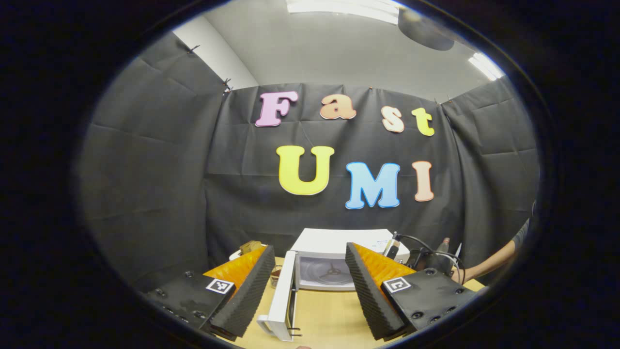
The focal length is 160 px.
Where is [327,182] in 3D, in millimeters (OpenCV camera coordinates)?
(106, 36, 947)

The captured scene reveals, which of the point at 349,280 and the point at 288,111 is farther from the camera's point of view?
the point at 288,111

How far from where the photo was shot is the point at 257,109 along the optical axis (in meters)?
1.056

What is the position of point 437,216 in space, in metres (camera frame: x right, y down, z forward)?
(0.946, 0.331, 0.834)

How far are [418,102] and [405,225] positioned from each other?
1293 millimetres

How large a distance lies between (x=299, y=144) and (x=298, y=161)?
0.140 metres

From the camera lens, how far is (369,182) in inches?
37.06

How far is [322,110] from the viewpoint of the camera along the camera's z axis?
42.03 inches

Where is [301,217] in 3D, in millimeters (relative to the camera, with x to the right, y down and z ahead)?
(-54, 275, 894)

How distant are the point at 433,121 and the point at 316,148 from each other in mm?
1168

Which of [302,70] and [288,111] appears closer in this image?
[288,111]

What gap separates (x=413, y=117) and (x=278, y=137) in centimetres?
115.6

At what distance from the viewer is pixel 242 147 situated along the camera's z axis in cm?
96.3

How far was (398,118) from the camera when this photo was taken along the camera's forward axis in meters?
1.040

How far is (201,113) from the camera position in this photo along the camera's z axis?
81.7 cm

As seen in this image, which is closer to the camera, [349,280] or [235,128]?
[349,280]

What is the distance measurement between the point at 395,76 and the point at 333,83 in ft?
5.062

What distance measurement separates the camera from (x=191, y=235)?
0.677m

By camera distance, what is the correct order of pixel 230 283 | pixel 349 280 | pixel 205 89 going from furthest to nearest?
pixel 205 89, pixel 349 280, pixel 230 283

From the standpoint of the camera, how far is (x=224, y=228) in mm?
837

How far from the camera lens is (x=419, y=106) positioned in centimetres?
106.1

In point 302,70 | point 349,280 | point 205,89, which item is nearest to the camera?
point 349,280

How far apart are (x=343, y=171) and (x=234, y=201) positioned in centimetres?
72.8
